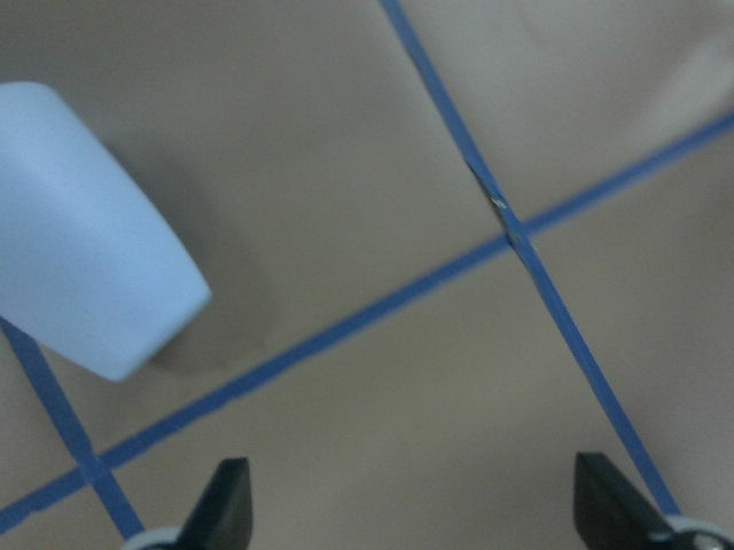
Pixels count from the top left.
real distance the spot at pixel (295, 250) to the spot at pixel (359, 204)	4.3 cm.
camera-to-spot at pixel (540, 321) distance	30.5 cm.
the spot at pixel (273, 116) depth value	28.2 cm.
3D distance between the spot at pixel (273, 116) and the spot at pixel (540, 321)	18.8 cm.
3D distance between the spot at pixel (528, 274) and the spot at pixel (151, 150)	21.5 cm.
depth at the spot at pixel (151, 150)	27.1 cm.
